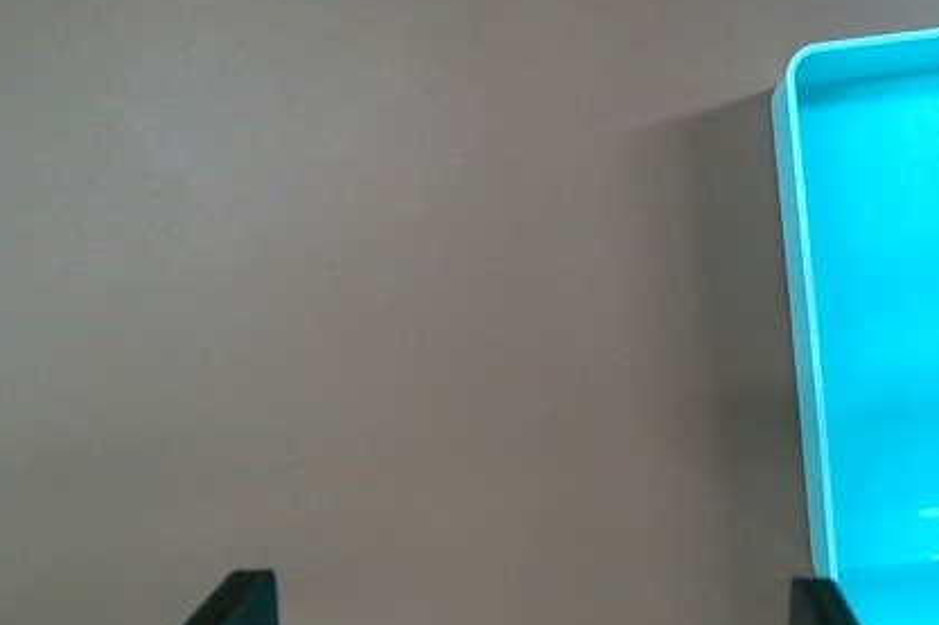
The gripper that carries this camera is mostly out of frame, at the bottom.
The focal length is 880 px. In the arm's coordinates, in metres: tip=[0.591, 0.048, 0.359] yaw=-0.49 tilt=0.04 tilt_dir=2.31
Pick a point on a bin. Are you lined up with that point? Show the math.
Bin: pixel (811, 411)
Spot straight below the gripper: (600, 317)
Gap right in the image ≈ 0.113 m
Gap up in the image ≈ -0.043 m
Image right, in the arm's axes = (cos(yaw), sin(yaw)) = (cos(-0.49), sin(-0.49)) = (0.882, -0.471)
Image up, in the arm's axes = (-sin(yaw), cos(yaw)) = (0.471, 0.882)
Move = gap right × image right + gap up × image up = 0.113 × (0.882, -0.471) + (-0.043) × (0.471, 0.882) = (0.079, -0.091) m
Target = tip + move = (0.591, 0.048) + (0.079, -0.091) = (0.670, -0.043) m
Length of the move = √(0.079² + (-0.091)²) = 0.121 m
Lined up (within 0.02 m)? 0.121 ≥ 0.02, so no
